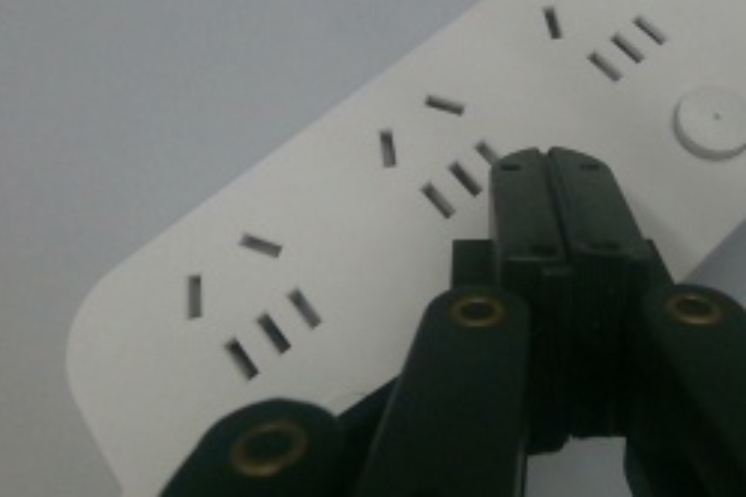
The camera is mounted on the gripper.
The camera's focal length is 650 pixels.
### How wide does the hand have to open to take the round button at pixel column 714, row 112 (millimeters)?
14 mm

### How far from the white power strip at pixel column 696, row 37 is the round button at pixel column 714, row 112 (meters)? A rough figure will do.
0.02 m

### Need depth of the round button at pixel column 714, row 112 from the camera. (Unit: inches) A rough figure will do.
5 in

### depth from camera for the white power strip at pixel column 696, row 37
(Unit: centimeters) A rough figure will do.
13 cm

